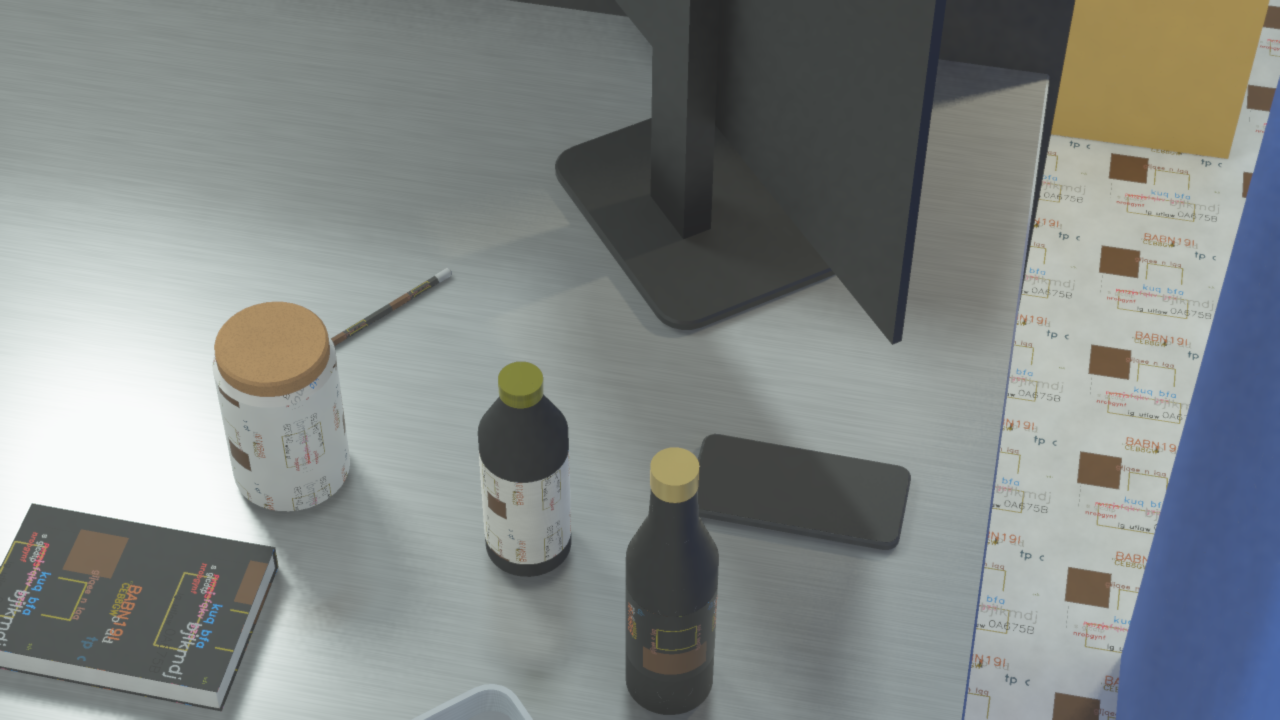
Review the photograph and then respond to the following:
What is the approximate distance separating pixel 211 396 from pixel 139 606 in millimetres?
212

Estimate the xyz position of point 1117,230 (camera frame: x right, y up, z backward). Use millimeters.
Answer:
(617, 167, -3116)

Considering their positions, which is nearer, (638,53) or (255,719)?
(255,719)

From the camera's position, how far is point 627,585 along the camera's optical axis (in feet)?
5.104

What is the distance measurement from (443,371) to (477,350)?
3.3 centimetres

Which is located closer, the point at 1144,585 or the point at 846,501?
the point at 846,501

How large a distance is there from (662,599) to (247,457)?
0.346 metres

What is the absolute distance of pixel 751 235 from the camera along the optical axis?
191.5 centimetres

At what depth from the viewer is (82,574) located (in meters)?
1.675

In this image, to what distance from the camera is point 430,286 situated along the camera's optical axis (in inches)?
74.19

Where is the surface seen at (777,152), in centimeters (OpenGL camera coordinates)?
(10.0, 15.1, -175.1)

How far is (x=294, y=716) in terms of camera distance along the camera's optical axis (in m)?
1.628

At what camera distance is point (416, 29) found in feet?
6.859

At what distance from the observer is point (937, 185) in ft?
6.454

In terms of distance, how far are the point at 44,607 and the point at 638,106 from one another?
2.201 feet

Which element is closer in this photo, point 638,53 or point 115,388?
point 115,388

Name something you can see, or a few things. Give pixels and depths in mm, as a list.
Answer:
- jar (281, 406): 1649 mm
- monitor (797, 128): 1704 mm

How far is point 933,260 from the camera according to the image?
1.912 meters
